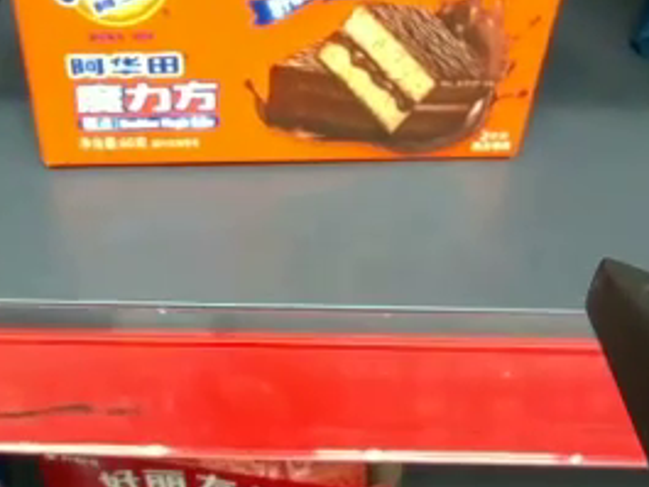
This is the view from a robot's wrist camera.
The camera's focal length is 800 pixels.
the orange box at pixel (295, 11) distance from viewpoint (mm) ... 260
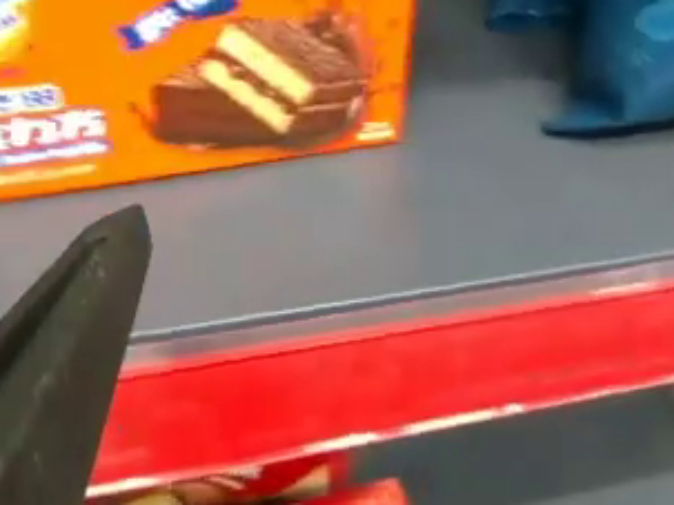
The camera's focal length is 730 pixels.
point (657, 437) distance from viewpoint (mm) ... 647
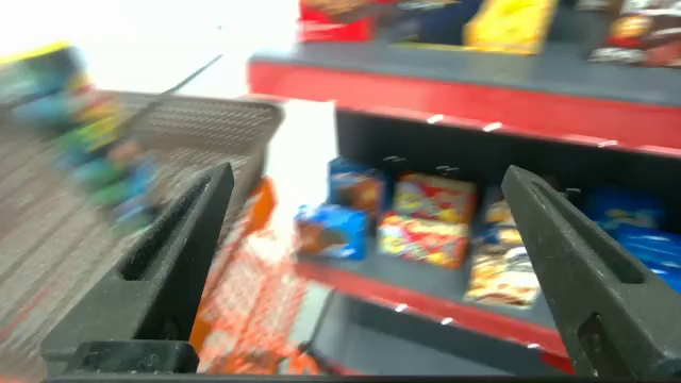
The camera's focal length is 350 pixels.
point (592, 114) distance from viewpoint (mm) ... 331
